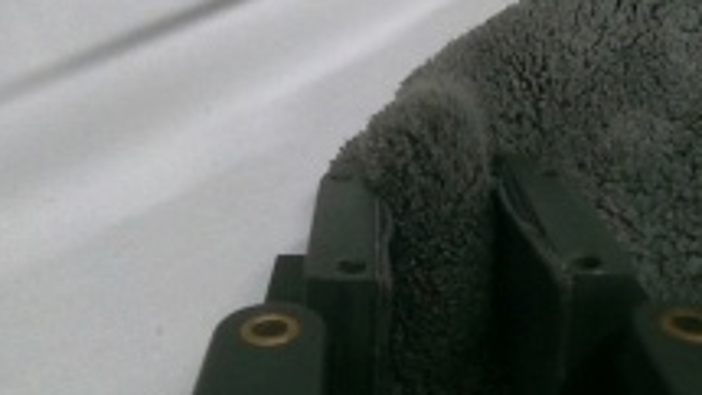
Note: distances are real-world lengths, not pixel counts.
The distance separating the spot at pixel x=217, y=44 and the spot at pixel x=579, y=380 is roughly 8.4 cm.
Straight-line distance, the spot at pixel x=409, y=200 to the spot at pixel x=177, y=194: 4.2 cm.
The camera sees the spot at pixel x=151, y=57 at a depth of 12.1 cm.
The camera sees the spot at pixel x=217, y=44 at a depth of 12.5 cm.
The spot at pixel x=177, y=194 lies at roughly 11.3 cm from the camera.
